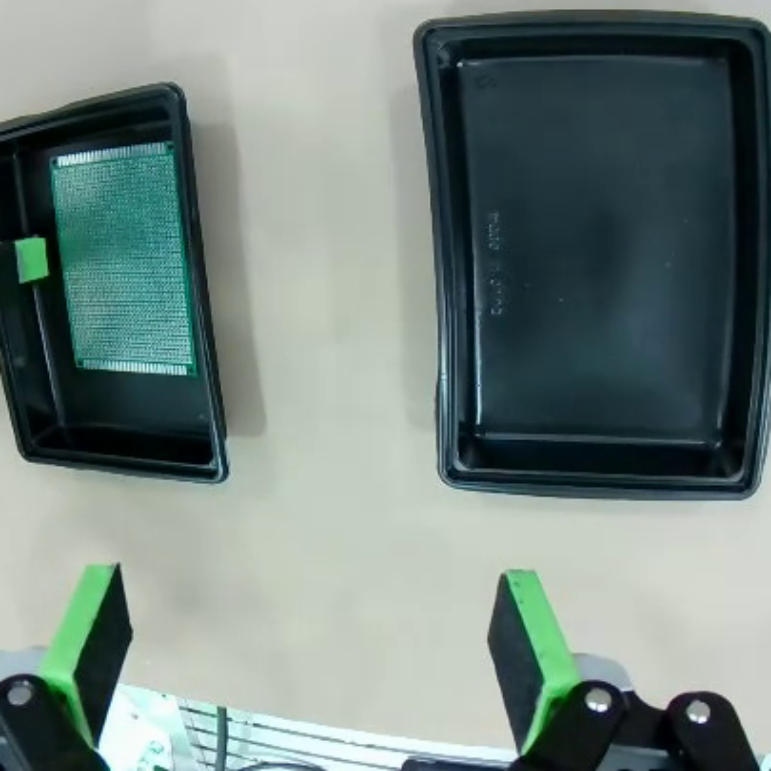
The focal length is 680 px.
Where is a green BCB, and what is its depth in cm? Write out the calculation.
Location: (124, 261)
Edges: (110, 149), (138, 372)
Span in the image = √((138 − 110)² + (372 − 149)²) = 225 px
Real span ≈ 11.9 cm
Distance = focal length × real span / span in the image = 680 × 11.9 / 225 = 36.0 cm
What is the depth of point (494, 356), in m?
0.29
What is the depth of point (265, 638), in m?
0.40
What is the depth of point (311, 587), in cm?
37.2
